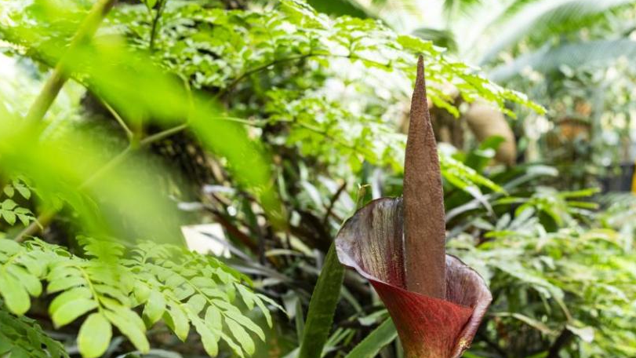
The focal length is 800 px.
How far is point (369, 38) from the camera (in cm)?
184.4
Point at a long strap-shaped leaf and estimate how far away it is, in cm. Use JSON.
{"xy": [317, 325], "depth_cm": 179.0}
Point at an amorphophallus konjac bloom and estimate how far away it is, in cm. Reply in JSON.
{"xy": [419, 274], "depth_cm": 149.6}
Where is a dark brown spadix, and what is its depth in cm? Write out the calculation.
Location: (423, 202)
Opposite edges: (420, 56), (427, 294)
Apparent size = sqrt((427 - 420)^2 + (294 - 56)^2) = 238 px
Real size: about 44.0 cm
Depth = focal length * real size / apparent size = 800 * 44.0 / 238 = 147.9 cm
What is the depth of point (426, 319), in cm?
145.1
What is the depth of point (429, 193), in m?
1.471
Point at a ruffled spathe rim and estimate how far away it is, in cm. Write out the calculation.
Location: (407, 308)
Opposite edges: (357, 212), (459, 355)
Apparent size = sqrt((459 - 357)^2 + (355 - 212)^2) = 176 px
Real size: about 32.9 cm
Depth = focal length * real size / apparent size = 800 * 32.9 / 176 = 149.5 cm
